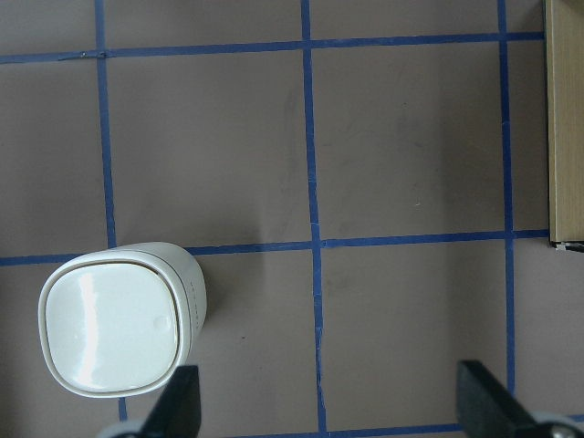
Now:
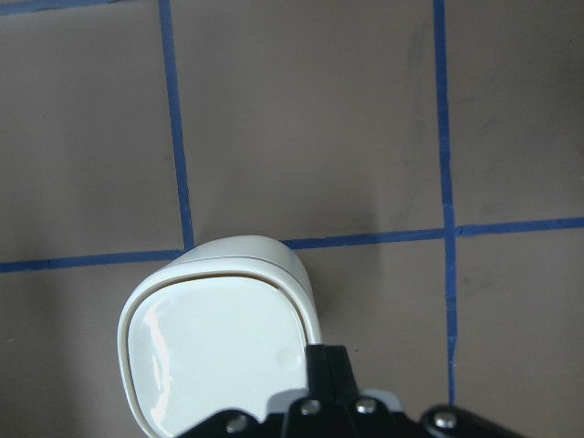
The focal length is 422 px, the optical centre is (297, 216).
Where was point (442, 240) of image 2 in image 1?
[310, 250]
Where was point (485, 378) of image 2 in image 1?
[345, 361]
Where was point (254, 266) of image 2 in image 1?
[140, 257]
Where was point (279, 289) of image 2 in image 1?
[158, 274]
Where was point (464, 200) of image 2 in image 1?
[327, 220]
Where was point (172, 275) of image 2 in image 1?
[80, 261]
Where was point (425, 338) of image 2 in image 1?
[298, 328]
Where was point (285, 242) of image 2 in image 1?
[187, 248]
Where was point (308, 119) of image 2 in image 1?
[209, 154]
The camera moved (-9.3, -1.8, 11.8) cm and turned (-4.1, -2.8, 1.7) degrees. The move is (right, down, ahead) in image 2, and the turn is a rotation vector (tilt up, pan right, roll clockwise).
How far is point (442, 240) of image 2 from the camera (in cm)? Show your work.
In image 1: (310, 250)
Lens distortion: small
Corrected for the turn = (310, 250) rotated by (4.1, 2.8, -1.7) degrees = (331, 219)
Shift in x = 331 - 442 = -111 px
Pixels from centre = 331 - 297 = 34 px
Depth = (focal length · move right - pixels from centre · move ahead) / shift = (422 · (-9.3) - 34 · 11.8) / (-111) = (-3924.6 - 401.2) / (-111) = -4325.8 / (-111) = 39.0 cm
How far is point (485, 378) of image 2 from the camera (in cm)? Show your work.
In image 1: (345, 361)
Lens distortion: small
Corrected for the turn = (345, 361) rotated by (4.1, 2.8, -1.7) degrees = (369, 327)
Shift in x = 369 - 485 = -116 px
Pixels from centre = 369 - 297 = 72 px
Depth = (focal length · move right - pixels from centre · move ahead) / shift = (422 · (-9.3) - 72 · 11.8) / (-116) = (-3924.6 - 849.6) / (-116) = -4774.2 / (-116) = 41.2 cm
